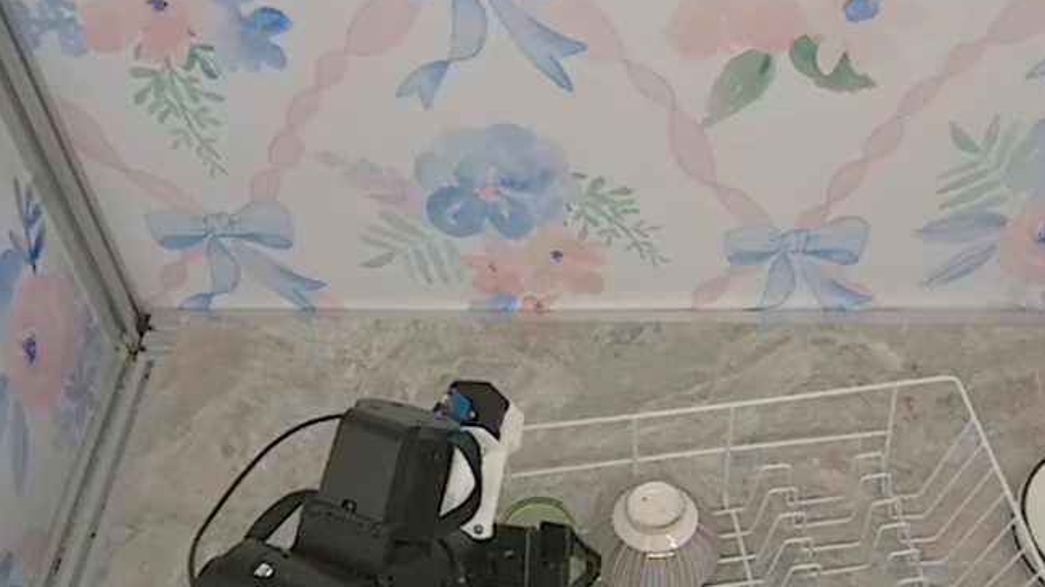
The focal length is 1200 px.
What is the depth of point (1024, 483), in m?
1.052
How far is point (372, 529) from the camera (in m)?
0.596
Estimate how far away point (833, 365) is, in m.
1.196
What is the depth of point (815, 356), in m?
1.206
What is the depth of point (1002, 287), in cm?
124.5
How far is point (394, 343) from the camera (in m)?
1.213
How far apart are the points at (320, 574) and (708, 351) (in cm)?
68.7
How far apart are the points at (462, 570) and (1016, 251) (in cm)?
76.6
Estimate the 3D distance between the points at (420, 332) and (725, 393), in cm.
31.8
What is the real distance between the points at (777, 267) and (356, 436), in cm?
71.3
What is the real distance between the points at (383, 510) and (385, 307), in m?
0.699
